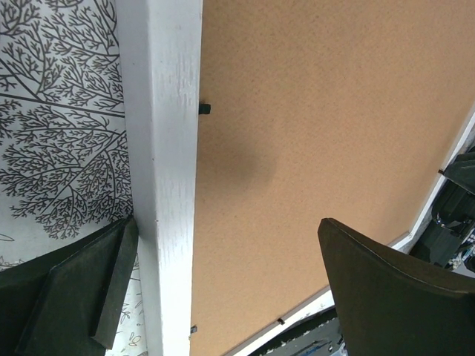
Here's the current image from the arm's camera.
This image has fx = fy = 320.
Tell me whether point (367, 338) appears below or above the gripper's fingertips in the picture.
Below
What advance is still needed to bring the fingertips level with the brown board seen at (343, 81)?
70 millimeters
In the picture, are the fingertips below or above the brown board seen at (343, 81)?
Below
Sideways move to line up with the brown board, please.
Right by 62 millimeters
